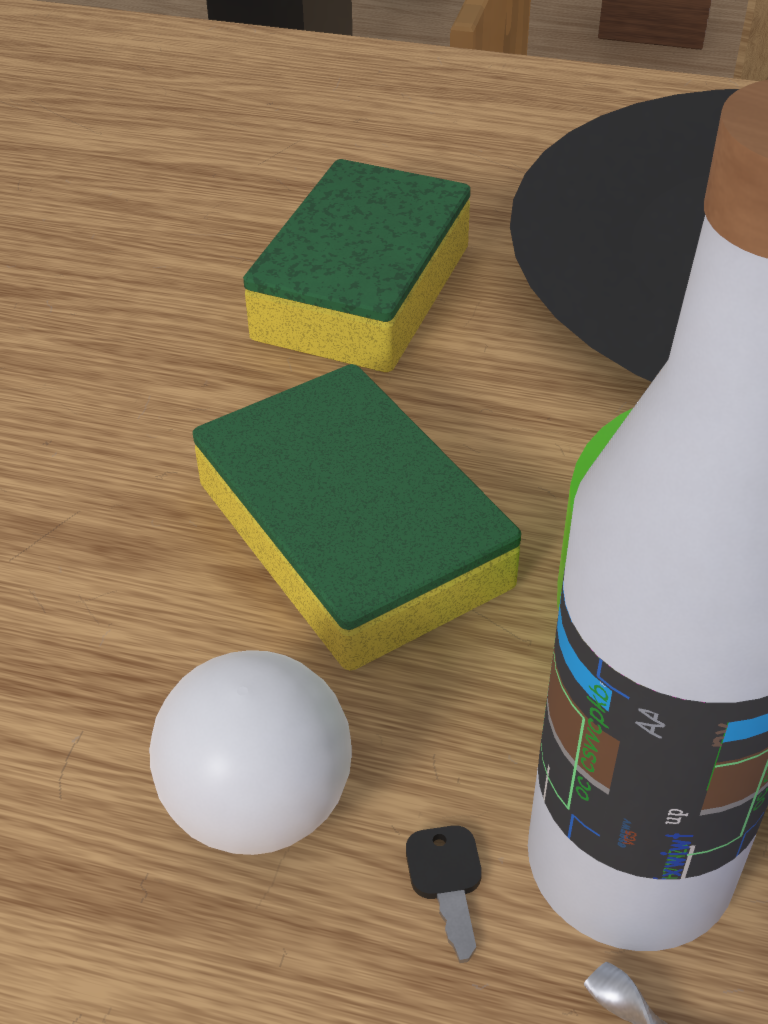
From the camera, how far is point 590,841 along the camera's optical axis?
0.321 metres

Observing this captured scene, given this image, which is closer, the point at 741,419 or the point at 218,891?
the point at 741,419

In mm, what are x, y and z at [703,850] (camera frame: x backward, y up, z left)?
(-312, -83, -78)

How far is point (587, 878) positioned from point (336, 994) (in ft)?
0.244

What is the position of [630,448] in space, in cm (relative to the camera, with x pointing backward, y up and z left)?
(-25.3, 1.3, -4.9)

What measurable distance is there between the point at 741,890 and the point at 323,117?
1.503ft

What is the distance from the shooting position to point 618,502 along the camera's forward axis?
25.5 centimetres

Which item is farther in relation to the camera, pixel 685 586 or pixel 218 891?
pixel 218 891

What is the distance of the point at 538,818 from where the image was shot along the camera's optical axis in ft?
1.140

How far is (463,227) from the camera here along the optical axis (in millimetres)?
566

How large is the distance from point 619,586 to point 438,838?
144 mm

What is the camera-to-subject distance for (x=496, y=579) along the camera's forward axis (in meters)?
0.429

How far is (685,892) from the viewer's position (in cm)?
32.7

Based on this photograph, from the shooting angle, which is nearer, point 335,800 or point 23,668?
point 335,800

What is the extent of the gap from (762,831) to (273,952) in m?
0.146

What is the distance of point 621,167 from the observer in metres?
0.611

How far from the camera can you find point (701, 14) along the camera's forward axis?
267.6 centimetres
